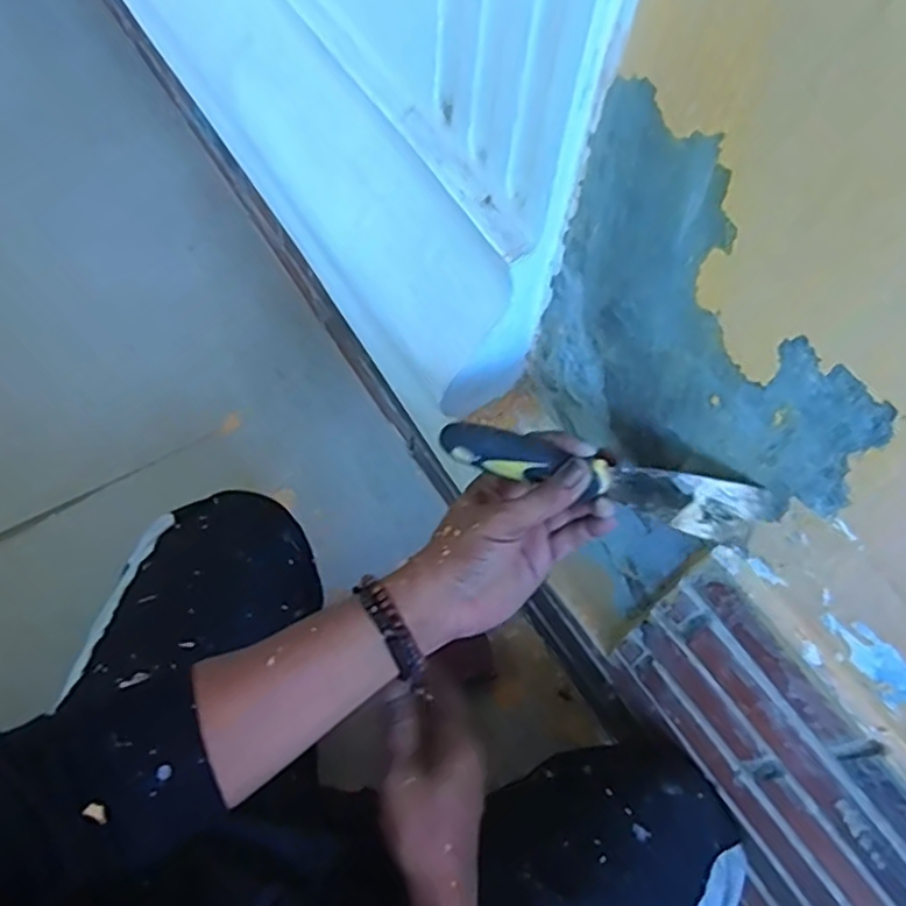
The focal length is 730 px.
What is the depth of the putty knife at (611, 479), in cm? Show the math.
Edge pixels: (441, 446), (765, 517)
Actual size across the view ≈ 20.5 cm
Size in pixels = √((765 - 441)² + (517 - 446)²) = 332 px
Depth = focal length · actual size / size in pixels = 730 · 20.5 / 332 = 45.1 cm
